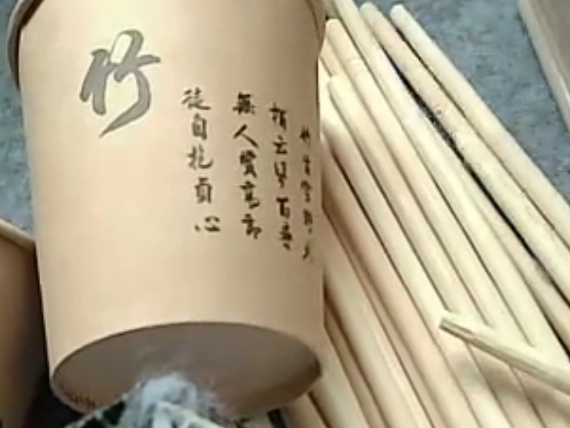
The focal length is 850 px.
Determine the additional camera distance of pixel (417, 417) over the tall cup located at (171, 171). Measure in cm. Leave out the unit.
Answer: 3.1
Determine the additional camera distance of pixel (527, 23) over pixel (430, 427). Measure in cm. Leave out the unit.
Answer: 5.5
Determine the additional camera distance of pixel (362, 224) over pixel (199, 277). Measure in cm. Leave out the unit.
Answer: 6.8
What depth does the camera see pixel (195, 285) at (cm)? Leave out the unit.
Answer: 14.5
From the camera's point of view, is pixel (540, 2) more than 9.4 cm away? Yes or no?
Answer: yes
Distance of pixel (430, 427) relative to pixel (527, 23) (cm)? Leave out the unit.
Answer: 11.5
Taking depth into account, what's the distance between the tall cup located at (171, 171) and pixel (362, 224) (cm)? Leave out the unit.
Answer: 7.3
